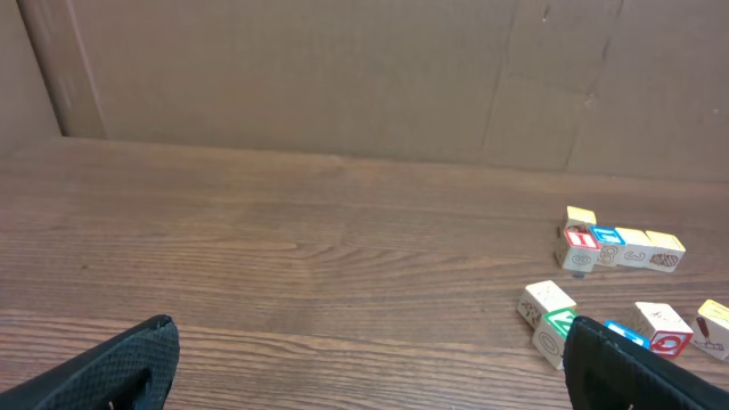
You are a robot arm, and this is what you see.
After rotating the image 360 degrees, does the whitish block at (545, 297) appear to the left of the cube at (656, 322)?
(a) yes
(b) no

(a)

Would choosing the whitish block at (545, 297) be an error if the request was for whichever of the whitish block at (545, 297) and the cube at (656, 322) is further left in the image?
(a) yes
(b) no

(b)

